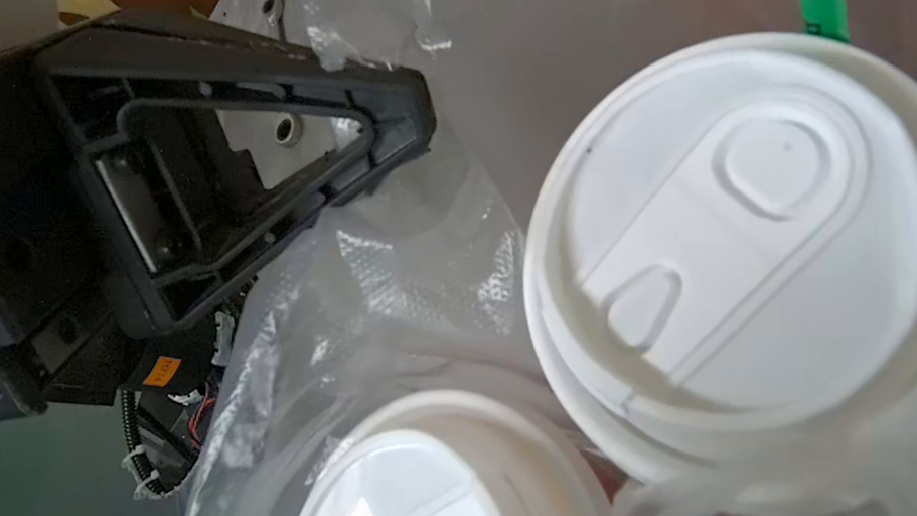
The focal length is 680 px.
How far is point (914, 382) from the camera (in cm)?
10.6
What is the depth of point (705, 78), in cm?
13.6
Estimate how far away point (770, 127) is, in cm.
12.6
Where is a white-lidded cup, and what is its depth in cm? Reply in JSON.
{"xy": [769, 258], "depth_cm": 11.9}
